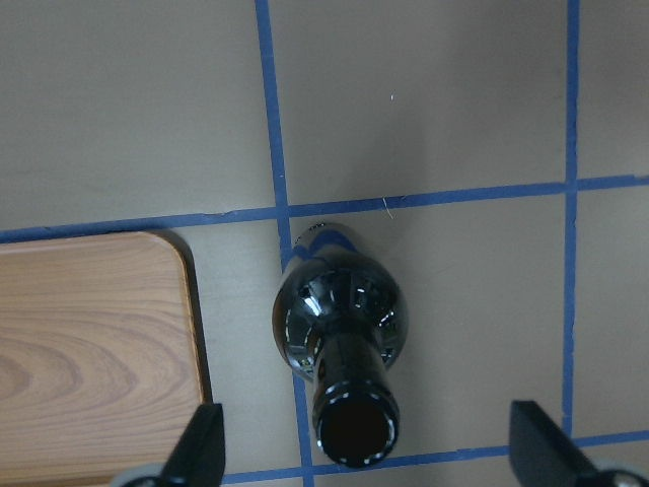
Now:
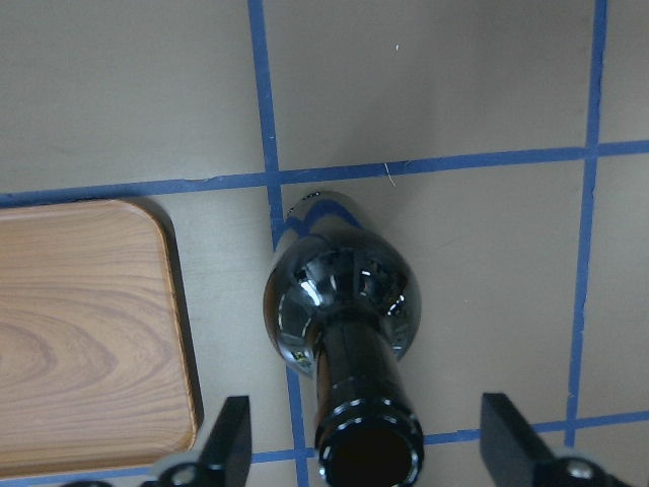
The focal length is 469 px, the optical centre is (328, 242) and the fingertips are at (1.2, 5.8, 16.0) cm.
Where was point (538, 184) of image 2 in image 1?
[524, 216]
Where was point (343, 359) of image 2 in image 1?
[336, 354]
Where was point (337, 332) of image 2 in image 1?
[333, 336]
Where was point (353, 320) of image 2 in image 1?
[348, 327]
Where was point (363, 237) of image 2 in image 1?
[359, 260]
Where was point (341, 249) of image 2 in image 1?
[339, 269]
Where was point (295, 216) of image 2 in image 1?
[301, 244]
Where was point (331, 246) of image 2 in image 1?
[331, 267]
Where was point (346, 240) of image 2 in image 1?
[344, 262]
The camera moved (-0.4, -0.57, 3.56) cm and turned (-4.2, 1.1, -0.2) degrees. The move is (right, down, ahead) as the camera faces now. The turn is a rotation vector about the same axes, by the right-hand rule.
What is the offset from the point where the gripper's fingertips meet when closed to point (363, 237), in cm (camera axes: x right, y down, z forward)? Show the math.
In image 1: (359, 260)
Lens distortion: small
With the camera's turn undone = (359, 260) rotated by (4.2, -1.1, 0.2) degrees = (350, 226)
Shift in x = 350 - 363 = -13 px
Pixels from centre = 350 - 328 = 22 px
Depth = (focal length * move right - pixels from centre * move ahead) / shift = (469 * (-0.4) - 22 * 3.56) / (-13) = (-187.6 - 78.32) / (-13) = -265.92 / (-13) = 20.5 cm
Right of the camera = (x - centre x) * depth / focal length = (363 - 328) * 20.5 / 469 = 1.5 cm
Down from the camera = (y - centre y) * depth / focal length = (237 - 242) * 20.5 / 469 = -0.2 cm
From the fingertips = (right, down, depth) - fingertips = (1.5, -0.2, 20.5) - (1.2, 5.8, 16.0) = (0.3, -6.0, 4.5) cm
Would the fingertips close on that exact spot? no
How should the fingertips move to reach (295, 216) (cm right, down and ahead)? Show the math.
In image 1: (301, 244)
Lens distortion: small
With the camera's turn undone = (301, 244) rotated by (4.2, -1.1, 0.2) degrees = (292, 209)
Shift in y = 209 - 216 = -7 px, too small to triangulate
Depth by eye ~ 31.0 cm
Right of the camera = (x - centre x) * depth / focal length = (295 - 328) * 31.0 / 469 = -2.2 cm
Down from the camera = (y - centre y) * depth / focal length = (216 - 242) * 31.0 / 469 = -1.7 cm
From the fingertips = (right, down, depth) - fingertips = (-2.2, -1.7, 31.0) - (1.2, 5.8, 16.0) = (-3.4, -7.5, 15.0) cm
Would the fingertips close on that exact spot? no
